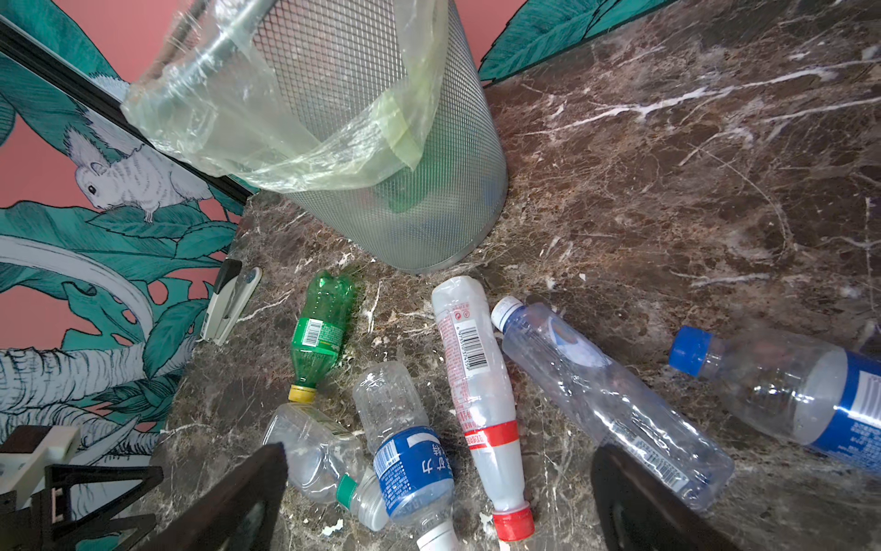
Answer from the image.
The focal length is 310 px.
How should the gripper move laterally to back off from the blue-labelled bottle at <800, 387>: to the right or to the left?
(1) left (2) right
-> 1
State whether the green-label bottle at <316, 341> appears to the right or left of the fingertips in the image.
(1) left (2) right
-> 1
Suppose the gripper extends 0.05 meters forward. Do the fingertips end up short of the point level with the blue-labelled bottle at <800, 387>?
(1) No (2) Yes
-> 2
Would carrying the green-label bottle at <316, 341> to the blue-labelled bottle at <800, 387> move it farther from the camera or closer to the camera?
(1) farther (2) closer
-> 2
